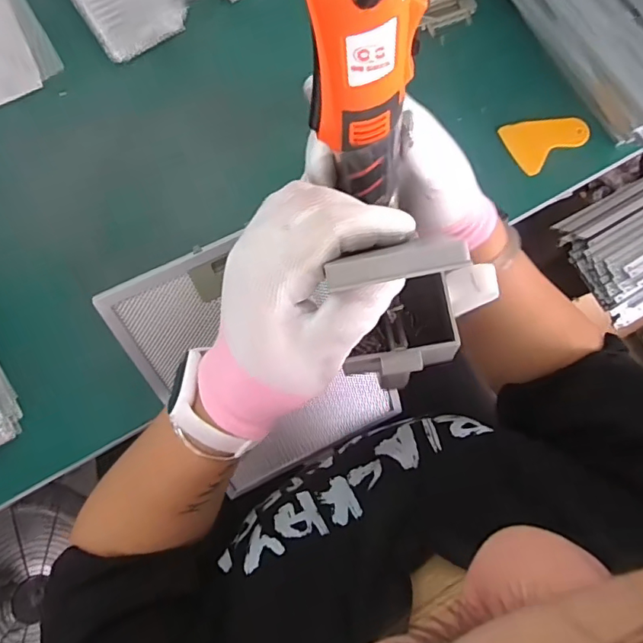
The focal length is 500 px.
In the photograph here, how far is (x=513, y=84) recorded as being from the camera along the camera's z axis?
663mm

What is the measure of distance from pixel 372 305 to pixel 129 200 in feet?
1.735

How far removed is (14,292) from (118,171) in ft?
0.638

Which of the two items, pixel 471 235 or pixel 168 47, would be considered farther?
pixel 168 47

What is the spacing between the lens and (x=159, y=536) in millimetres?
336

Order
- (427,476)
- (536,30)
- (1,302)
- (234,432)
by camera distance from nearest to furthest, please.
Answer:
(234,432)
(427,476)
(1,302)
(536,30)

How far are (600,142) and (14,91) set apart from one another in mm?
726

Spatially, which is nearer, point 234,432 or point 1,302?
point 234,432

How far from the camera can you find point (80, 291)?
62.0 centimetres

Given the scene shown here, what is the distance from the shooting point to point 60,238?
615 millimetres

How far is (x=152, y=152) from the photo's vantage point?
0.656 meters

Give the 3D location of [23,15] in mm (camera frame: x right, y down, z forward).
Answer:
(-384, -394, 652)

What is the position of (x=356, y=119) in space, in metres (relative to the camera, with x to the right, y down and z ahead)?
(0.016, -0.093, 0.234)

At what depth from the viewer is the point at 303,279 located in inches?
8.77

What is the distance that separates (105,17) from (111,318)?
0.414m

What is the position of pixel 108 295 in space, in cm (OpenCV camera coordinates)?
(-19.4, -2.3, 45.8)

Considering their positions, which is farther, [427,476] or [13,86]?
[13,86]

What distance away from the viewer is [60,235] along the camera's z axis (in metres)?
0.615

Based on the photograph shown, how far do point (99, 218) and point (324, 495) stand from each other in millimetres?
474

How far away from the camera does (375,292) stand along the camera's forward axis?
215mm

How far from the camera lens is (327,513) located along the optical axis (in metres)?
0.336

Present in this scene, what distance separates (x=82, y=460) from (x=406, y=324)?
18.55 inches

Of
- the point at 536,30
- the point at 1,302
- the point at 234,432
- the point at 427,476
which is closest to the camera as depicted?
the point at 234,432
